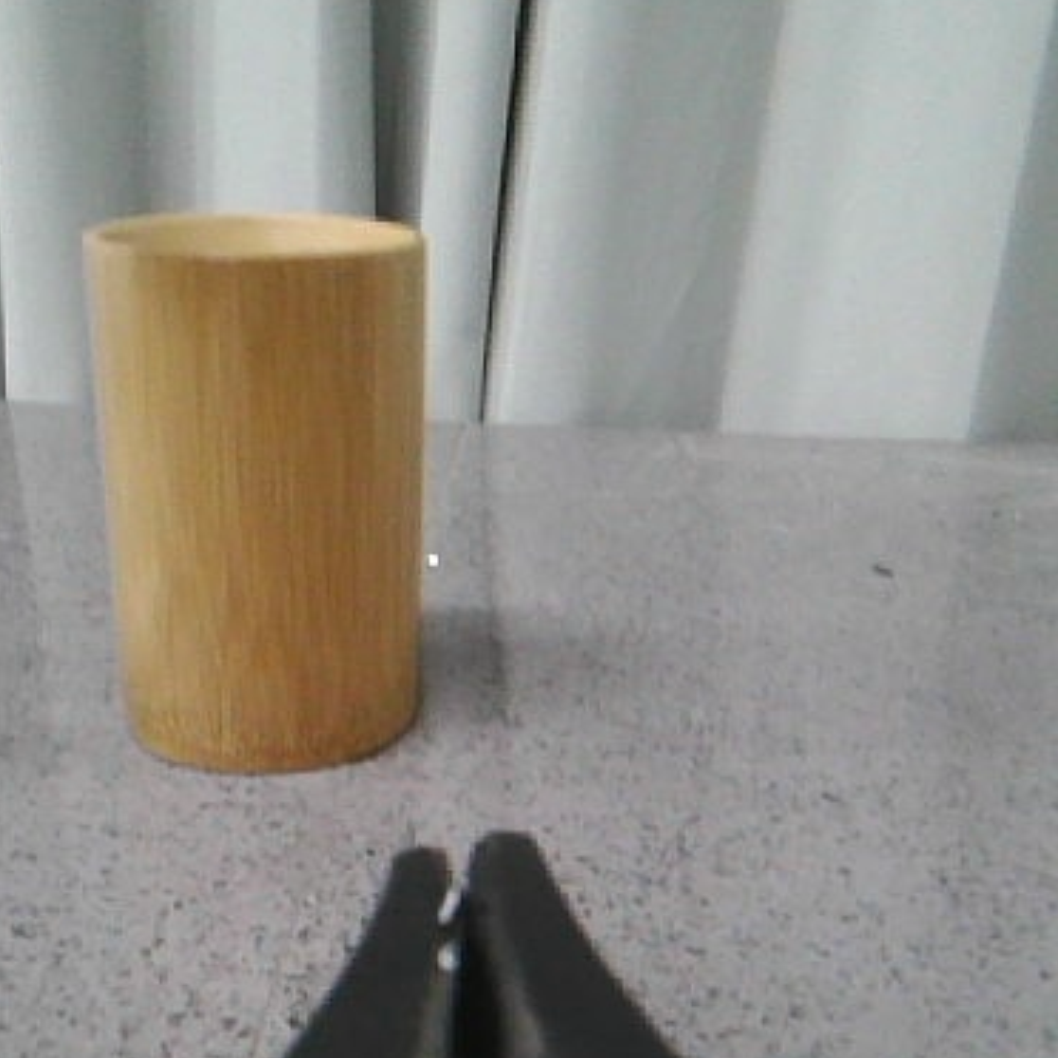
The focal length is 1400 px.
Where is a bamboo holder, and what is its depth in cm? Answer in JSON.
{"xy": [257, 339], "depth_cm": 30.9}
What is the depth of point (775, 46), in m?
0.66
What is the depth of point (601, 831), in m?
0.33
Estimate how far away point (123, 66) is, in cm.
67.7
